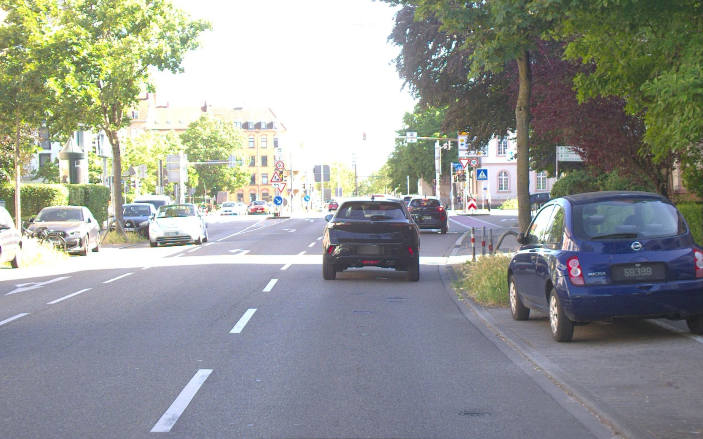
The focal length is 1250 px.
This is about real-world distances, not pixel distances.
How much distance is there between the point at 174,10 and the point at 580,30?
2766 cm

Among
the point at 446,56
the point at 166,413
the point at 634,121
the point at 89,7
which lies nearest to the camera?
the point at 166,413

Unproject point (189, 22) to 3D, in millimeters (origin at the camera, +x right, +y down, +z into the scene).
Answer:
(-6048, -7256, 47660)

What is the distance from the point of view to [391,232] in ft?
71.9

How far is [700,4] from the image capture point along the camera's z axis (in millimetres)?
16706

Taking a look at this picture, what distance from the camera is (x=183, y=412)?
8831mm

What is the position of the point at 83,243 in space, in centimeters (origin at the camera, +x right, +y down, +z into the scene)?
(-754, 79, 3559)

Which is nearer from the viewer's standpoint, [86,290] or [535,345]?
[535,345]

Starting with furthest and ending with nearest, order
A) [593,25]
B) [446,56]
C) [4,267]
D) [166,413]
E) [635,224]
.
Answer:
1. [446,56]
2. [4,267]
3. [593,25]
4. [635,224]
5. [166,413]

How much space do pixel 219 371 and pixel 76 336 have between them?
323cm

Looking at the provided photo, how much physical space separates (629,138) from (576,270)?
1435 centimetres

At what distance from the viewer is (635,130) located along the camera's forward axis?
1032 inches

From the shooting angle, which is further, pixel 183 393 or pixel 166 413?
pixel 183 393

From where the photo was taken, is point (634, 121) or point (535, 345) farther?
point (634, 121)

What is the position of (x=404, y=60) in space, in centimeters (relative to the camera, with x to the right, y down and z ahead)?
(235, -658, 5371)

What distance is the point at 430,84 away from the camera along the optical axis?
50.3 m

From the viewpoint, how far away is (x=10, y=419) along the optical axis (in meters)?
8.55

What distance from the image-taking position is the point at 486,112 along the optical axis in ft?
169

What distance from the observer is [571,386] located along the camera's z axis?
33.6ft

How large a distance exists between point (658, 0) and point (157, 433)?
12.5 metres

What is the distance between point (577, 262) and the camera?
1263 centimetres

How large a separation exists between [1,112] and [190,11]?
697 inches

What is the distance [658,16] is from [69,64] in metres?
18.2
